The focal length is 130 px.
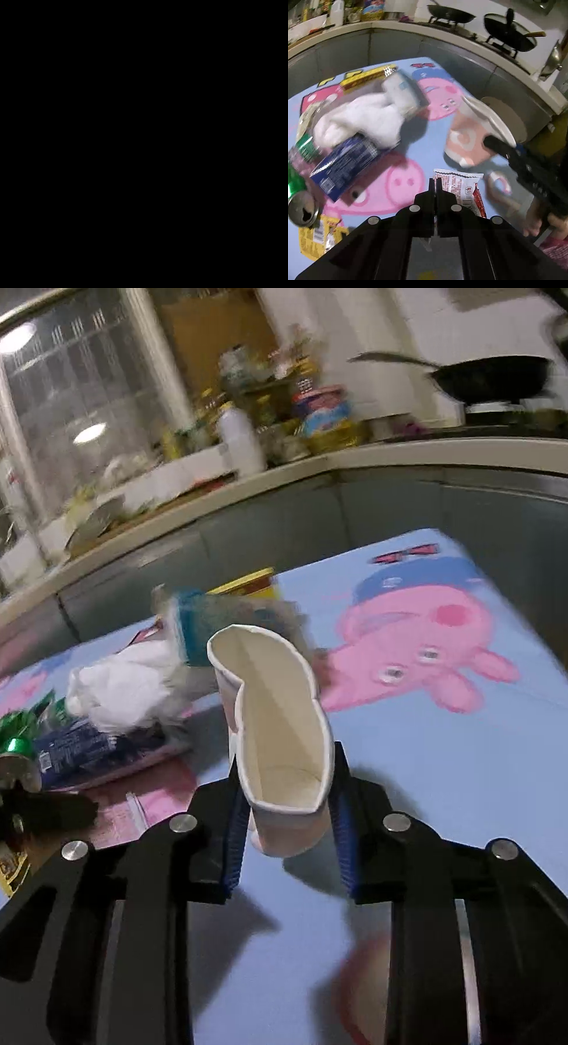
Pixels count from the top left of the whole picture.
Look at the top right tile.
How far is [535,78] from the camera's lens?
1.483 ft

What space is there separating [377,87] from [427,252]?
0.899 feet

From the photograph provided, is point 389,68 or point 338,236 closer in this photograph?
point 338,236

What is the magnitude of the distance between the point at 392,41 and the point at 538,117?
0.860m

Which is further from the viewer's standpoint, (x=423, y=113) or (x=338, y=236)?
(x=423, y=113)

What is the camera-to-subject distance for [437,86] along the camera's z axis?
13.26 inches

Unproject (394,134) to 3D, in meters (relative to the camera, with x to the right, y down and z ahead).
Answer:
(-0.037, -0.006, 0.144)

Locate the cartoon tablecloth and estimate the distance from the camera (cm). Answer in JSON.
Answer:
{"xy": [414, 150], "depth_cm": 21.8}

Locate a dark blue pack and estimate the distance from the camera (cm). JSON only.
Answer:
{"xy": [348, 166], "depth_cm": 12.9}

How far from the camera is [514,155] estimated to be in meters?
0.122

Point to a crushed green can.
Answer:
[296,194]

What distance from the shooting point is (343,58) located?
538 millimetres

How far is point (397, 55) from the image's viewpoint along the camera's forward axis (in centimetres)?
62.7

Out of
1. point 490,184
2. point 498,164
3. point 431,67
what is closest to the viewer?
point 490,184

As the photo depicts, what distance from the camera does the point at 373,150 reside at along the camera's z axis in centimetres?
15.1

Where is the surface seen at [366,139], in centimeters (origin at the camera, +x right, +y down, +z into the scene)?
(-7.3, -0.1, 14.6)

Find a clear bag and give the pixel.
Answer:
[401, 92]

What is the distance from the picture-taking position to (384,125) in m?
0.144

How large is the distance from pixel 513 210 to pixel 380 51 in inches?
37.94

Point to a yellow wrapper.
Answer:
[315,235]

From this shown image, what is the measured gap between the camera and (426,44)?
20.56 inches

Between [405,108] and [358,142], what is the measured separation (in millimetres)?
74
